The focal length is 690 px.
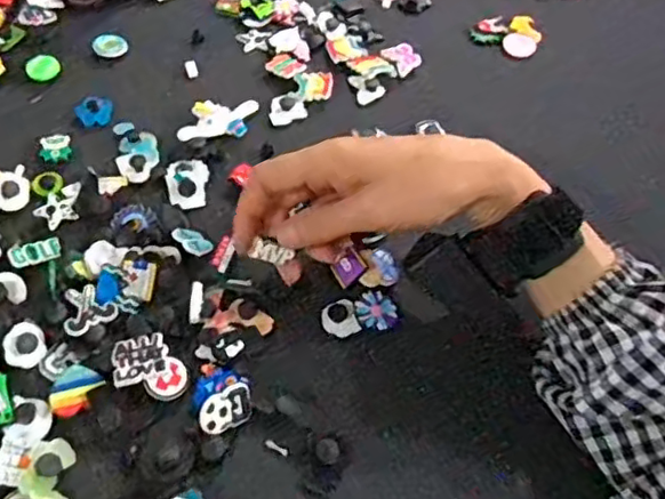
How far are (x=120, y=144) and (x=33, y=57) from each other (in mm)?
114

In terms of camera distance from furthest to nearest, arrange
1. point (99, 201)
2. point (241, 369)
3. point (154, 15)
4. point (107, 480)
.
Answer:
point (154, 15) → point (99, 201) → point (241, 369) → point (107, 480)

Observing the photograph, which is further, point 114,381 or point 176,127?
point 176,127

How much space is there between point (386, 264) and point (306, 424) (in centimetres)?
10.9

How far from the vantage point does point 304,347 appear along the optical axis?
0.396m

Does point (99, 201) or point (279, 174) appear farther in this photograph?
point (99, 201)

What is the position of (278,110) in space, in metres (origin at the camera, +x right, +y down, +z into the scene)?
(-0.040, -0.102, 0.493)

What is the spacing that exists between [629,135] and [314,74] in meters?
0.699

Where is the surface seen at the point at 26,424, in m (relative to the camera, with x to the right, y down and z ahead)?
(-0.159, 0.090, 0.356)

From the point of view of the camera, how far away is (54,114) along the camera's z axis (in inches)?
18.64

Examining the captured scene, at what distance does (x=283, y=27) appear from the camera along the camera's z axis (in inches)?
21.32

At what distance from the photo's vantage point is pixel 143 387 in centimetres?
36.8

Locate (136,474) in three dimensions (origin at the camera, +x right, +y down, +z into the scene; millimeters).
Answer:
(-98, 112, 348)

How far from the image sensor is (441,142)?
352mm

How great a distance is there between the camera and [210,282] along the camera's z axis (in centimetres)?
40.6

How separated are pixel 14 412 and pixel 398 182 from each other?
0.765 feet

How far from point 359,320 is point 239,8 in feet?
0.966

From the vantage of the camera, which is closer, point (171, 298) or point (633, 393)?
point (633, 393)

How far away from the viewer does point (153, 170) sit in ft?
1.487

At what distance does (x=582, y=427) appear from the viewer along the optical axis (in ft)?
1.233

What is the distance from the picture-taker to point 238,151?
469 mm

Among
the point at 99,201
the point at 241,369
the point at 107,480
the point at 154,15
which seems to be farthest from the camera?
the point at 154,15

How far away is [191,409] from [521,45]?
38.5 centimetres
